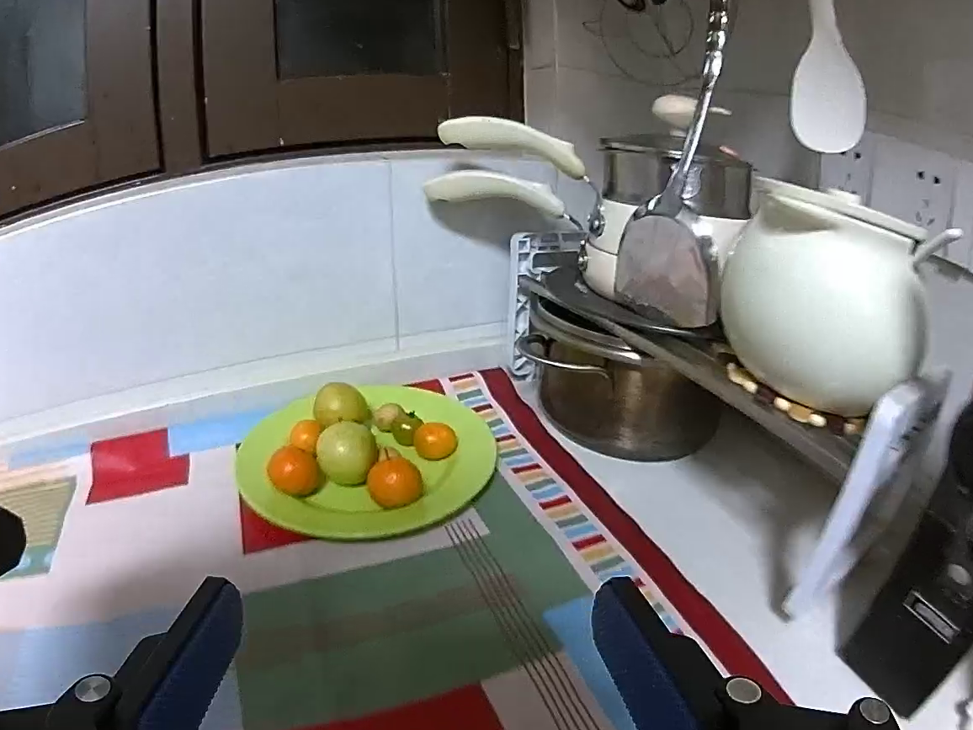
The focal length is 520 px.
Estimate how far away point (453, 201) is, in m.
0.485
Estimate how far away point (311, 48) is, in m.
0.416
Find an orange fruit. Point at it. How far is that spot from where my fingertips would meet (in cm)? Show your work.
Where the fingertips would meet: at (422, 577), depth ≈ 12.9 cm
Orange fruit: at (393, 482), depth ≈ 37.4 cm
Ahead = object depth - fingertip depth = 37.4 - 12.9 = 24.5 cm
Right of the fingertips ≈ -1.9 cm
Down from the fingertips ≈ -0.2 cm
Straight-line distance = √(ahead² + right² + down²) = √(24.5² + (-1.9)² + (-0.2)²) = 24.6 cm
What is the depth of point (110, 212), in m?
0.377
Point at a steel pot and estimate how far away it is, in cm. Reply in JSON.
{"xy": [624, 396], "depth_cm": 41.0}
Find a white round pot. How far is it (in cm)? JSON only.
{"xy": [822, 312], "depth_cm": 21.4}
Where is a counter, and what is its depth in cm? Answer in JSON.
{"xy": [688, 498], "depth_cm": 39.4}
